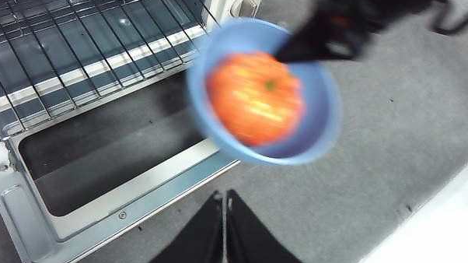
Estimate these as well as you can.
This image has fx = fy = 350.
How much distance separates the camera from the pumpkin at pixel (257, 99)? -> 29.3 cm
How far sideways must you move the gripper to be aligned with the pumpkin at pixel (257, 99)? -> 2.6 cm right
